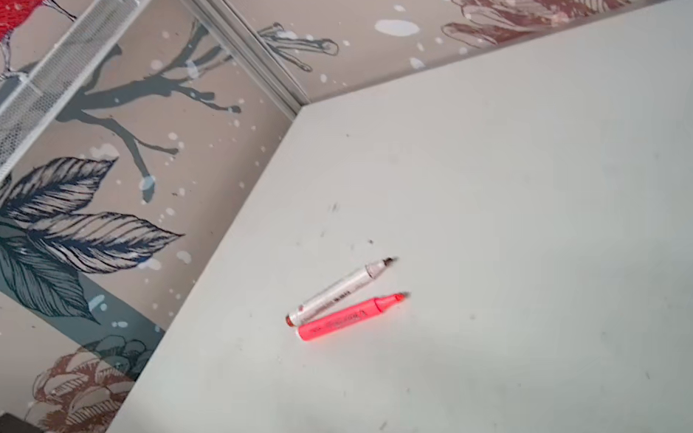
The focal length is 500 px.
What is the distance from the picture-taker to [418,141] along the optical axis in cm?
61.1

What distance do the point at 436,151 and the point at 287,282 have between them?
222 mm

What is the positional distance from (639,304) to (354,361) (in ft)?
0.718

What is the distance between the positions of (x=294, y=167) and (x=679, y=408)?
1.820 ft

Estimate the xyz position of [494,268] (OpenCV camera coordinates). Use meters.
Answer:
(0.114, 0.039, 0.439)

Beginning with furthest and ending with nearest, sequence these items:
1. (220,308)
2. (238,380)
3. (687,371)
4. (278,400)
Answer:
(220,308) → (238,380) → (278,400) → (687,371)

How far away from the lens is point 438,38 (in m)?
0.702

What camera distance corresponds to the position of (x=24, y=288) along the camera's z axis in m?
0.644

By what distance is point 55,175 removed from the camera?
67.0 centimetres

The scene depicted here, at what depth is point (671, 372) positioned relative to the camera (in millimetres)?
327

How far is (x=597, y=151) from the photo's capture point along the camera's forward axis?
0.449m

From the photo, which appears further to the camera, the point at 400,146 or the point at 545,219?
the point at 400,146

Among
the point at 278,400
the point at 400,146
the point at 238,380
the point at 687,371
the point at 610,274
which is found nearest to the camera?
the point at 687,371

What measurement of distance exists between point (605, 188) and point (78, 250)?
0.658 m

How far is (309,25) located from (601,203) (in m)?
0.519

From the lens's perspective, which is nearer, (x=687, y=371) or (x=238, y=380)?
(x=687, y=371)

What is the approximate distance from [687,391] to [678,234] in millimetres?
100

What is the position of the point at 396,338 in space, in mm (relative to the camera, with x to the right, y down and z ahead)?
(38, 99, 458)

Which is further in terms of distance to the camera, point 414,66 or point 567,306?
point 414,66

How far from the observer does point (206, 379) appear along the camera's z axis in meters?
0.590

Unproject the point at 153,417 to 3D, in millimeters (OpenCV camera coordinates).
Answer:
(-251, 243, 610)

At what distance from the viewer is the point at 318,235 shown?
0.625 meters

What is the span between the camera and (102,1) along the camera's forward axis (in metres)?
0.650
